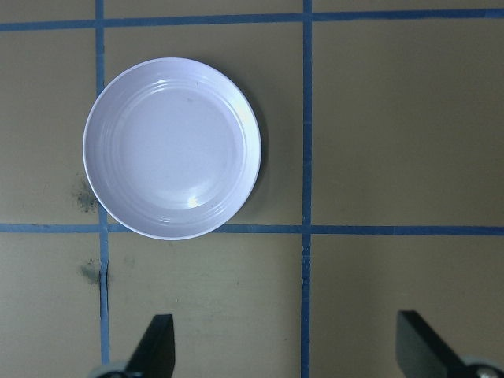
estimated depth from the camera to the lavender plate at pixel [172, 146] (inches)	16.6
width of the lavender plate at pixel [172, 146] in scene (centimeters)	19.8
